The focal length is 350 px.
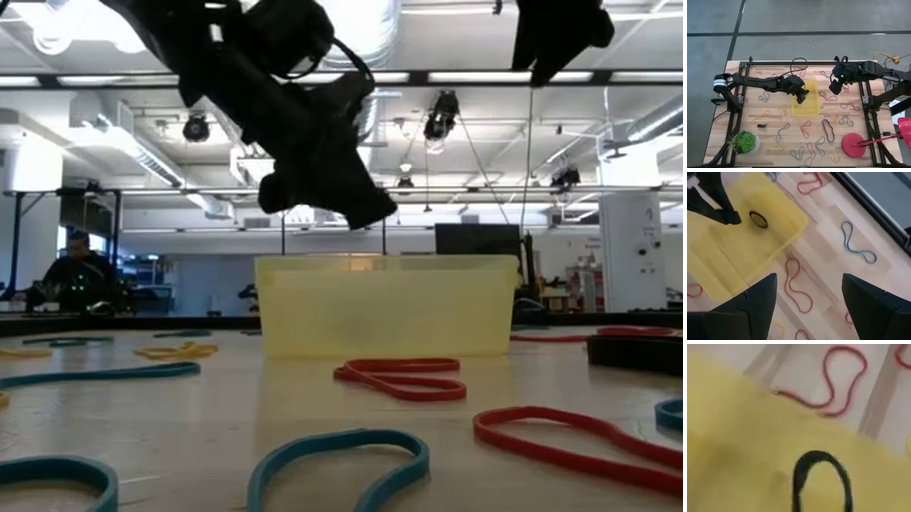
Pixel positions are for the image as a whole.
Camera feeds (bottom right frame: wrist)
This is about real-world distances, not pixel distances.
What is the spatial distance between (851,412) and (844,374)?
0.041 metres

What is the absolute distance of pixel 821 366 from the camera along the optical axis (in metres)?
0.313

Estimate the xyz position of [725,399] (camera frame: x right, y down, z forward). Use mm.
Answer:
(-56, -21, 265)

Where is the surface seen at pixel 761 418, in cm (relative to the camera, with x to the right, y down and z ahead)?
(-2.9, -0.7, 26.6)

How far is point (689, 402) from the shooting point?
9.97 inches

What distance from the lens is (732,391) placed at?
27.1 cm

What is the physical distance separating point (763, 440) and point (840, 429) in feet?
0.218

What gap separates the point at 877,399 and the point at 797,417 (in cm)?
8.1

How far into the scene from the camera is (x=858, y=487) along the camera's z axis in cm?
26.1

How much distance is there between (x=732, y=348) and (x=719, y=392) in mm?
47

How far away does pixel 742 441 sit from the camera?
250 mm

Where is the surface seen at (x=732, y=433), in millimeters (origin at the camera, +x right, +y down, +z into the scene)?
(-48, 4, 251)

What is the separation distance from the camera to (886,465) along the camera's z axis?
28.0cm

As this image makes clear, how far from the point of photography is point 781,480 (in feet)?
0.797

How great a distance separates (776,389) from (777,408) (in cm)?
1.9

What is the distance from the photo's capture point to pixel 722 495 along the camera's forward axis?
224 millimetres

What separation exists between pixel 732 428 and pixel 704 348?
75mm

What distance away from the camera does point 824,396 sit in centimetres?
29.7
